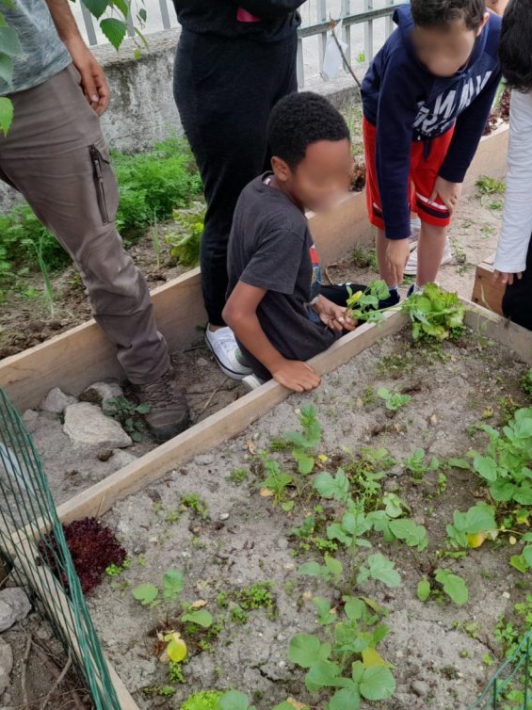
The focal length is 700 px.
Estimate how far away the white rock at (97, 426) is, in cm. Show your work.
Endpoints: (62, 430), (124, 430)
Actual span ≈ 23.1 cm
Span in the image = 124 - 62 = 62 px
Depth = focal length · actual span / span in the image = 700 · 23.1 / 62 = 260.8 cm
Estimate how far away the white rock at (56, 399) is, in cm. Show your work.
Endpoints: (50, 390), (73, 403)
Actual span ≈ 10.6 cm
Span in the image = √((73 - 50)² + (403 - 390)²) = 26 px
Depth = focal length · actual span / span in the image = 700 · 10.6 / 26 = 285.4 cm
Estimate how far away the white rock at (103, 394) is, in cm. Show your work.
Endpoints: (81, 393), (115, 409)
Actual span ≈ 14.9 cm
Span in the image = √((115 - 81)² + (409 - 393)²) = 38 px
Depth = focal length · actual span / span in the image = 700 · 14.9 / 38 = 274.5 cm
